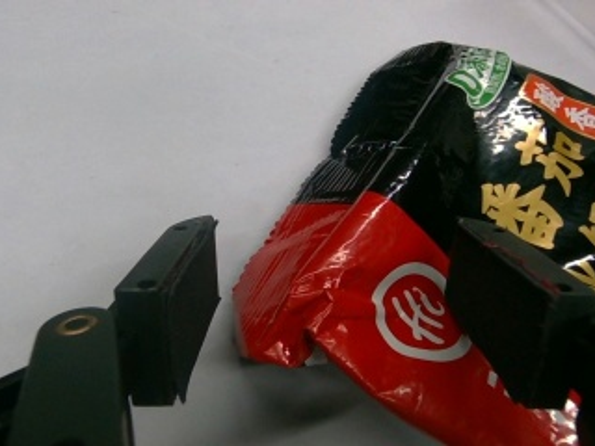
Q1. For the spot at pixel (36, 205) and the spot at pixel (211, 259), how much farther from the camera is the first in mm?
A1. 38 millimetres more distance.

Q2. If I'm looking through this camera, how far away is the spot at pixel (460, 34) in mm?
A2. The depth is 206 millimetres.

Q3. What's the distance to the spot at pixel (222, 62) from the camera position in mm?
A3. 177 millimetres.

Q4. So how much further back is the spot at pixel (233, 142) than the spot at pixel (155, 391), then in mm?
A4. Close to 86 millimetres.

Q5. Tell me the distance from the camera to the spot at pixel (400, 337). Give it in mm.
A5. It's about 92 millimetres away.

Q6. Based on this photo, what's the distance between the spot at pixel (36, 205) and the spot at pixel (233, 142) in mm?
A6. The distance is about 70 millimetres.

